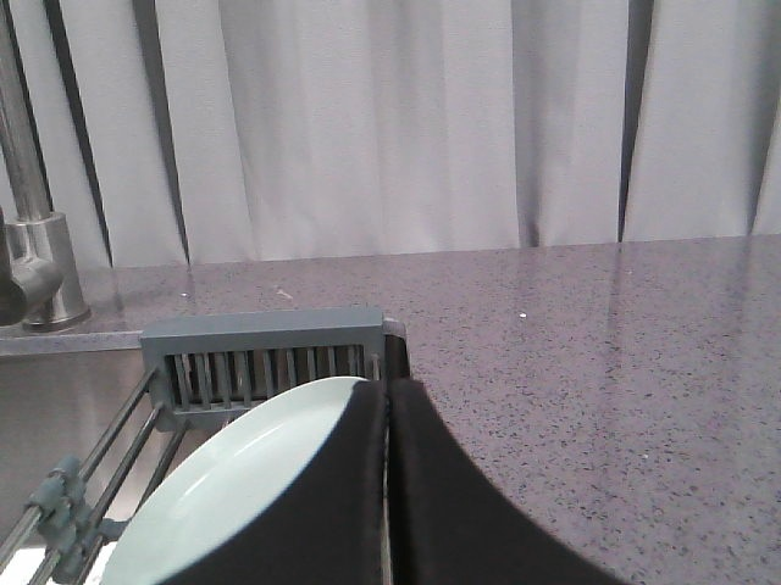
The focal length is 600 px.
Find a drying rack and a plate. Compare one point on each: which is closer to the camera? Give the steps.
Drying rack: at (212, 366), depth ≈ 47.9 cm
Plate: at (245, 466), depth ≈ 38.6 cm
Depths: 38.6 < 47.9
Answer: plate
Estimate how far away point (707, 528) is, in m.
0.262
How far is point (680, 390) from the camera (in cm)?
36.9
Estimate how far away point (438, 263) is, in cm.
61.9
